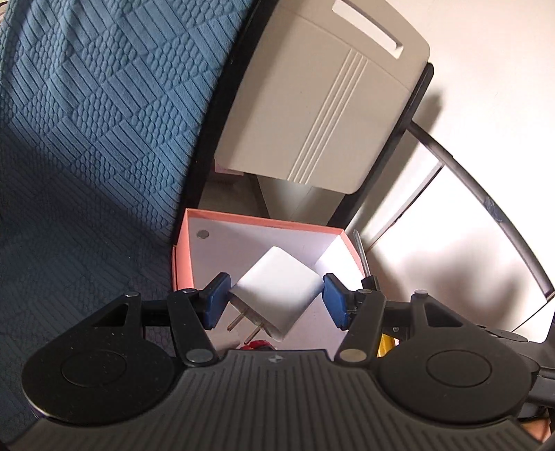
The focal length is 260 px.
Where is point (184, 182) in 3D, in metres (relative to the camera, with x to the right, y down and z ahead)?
(-0.131, -0.051, 0.348)

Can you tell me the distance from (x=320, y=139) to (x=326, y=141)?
0.012 m

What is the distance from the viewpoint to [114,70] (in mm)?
228

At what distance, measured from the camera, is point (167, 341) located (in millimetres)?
304

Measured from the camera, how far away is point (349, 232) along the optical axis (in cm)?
67.1

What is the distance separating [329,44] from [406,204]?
0.382 meters

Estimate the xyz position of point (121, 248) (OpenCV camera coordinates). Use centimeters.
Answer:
(-25.7, 5.0, 37.2)

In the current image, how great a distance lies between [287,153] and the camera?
0.381 meters

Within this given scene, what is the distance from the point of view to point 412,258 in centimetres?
50.7

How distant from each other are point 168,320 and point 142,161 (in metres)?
0.289

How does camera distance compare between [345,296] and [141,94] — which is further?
[141,94]

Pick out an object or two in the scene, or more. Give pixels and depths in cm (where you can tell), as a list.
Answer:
- white plug adapter (278, 292): 13.5 cm
- open pink box (182, 256)
- blue quilted blanket (96, 138): 27.2 cm

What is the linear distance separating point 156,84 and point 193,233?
0.227 m

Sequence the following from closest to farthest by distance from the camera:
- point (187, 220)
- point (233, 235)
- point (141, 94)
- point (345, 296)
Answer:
point (345, 296) → point (141, 94) → point (187, 220) → point (233, 235)

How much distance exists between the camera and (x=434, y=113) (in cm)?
49.5

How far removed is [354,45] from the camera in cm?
29.9

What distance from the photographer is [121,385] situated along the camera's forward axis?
0.043m

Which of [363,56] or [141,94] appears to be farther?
[363,56]
